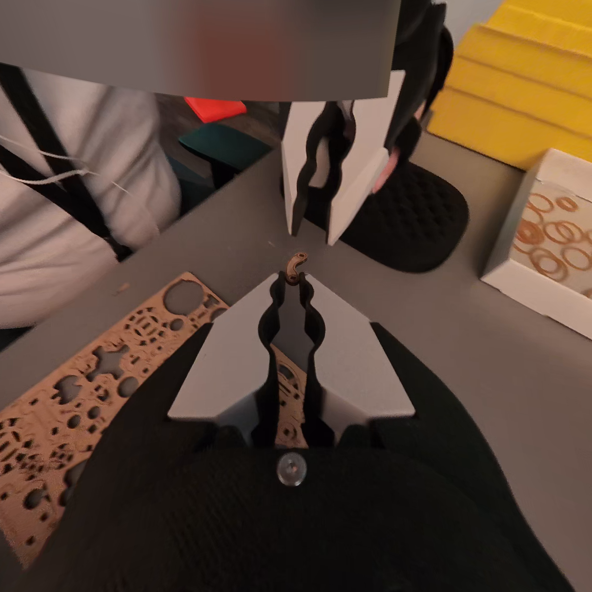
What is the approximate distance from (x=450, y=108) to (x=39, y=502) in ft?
1.615

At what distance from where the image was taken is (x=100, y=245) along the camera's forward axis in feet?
0.897

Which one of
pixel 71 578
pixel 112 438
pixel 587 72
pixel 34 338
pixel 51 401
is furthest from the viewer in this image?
pixel 587 72

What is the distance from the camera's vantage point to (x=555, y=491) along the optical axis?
15.6cm

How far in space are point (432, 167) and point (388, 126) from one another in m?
0.194

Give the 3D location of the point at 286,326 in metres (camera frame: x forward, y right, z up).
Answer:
(0.196, -0.008, -0.024)

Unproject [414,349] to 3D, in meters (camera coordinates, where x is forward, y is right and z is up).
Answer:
(0.194, 0.093, -0.042)

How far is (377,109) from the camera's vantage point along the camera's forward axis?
0.478ft

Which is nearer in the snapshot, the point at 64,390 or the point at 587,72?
the point at 64,390

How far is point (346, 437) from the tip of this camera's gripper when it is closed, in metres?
0.106

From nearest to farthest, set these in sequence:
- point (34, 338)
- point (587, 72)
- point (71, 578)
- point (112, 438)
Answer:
1. point (71, 578)
2. point (112, 438)
3. point (34, 338)
4. point (587, 72)

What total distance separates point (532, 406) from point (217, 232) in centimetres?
28.7

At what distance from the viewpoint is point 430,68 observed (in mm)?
134

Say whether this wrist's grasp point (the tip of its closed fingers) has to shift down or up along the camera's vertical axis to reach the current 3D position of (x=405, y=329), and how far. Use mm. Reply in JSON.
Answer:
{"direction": "down", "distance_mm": 40}

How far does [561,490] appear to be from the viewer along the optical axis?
0.515ft

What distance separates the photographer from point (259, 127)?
1.501 meters

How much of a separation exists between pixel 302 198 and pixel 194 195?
328 mm

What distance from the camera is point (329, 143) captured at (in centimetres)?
21.4

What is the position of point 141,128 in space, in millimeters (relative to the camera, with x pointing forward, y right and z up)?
(279, -174, 188)

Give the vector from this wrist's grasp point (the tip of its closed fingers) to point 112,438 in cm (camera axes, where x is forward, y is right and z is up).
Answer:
(-9.4, -4.2, -4.7)

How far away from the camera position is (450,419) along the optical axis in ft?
0.207

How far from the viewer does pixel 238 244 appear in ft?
0.751

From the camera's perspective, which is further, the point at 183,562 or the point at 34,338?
the point at 34,338

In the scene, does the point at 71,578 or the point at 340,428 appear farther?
the point at 340,428

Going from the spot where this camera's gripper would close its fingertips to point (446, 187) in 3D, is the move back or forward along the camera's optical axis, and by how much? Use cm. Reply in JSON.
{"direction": "forward", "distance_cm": 9.9}

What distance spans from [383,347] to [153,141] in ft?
1.221

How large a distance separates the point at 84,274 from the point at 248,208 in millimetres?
200
